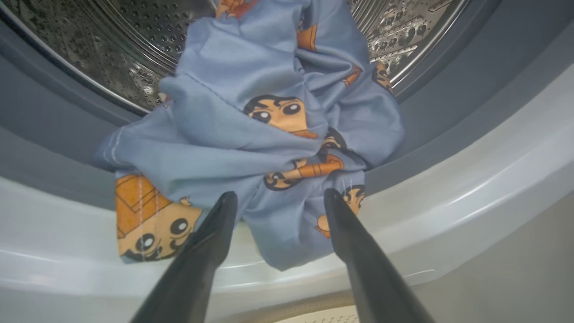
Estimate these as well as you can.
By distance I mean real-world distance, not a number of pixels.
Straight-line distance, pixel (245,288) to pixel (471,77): 209 mm.
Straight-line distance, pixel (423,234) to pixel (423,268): 60 mm.
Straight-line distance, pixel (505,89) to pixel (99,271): 245 mm.
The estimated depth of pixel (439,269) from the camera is 211 mm.
